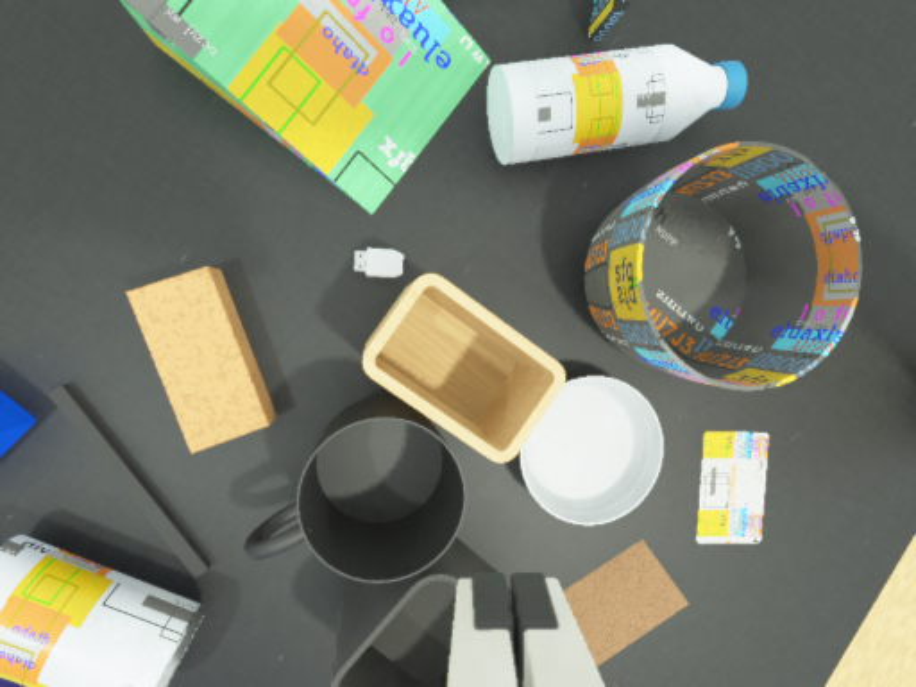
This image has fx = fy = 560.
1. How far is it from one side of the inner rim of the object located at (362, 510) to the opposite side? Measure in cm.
8.8
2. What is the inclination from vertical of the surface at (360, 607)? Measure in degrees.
0
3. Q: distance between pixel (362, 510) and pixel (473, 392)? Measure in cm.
11.1
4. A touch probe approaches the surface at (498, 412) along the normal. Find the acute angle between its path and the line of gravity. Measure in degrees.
90
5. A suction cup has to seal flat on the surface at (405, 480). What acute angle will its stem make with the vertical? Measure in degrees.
0
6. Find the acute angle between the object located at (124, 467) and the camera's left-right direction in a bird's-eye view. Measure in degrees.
56
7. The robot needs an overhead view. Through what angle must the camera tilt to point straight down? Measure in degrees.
9
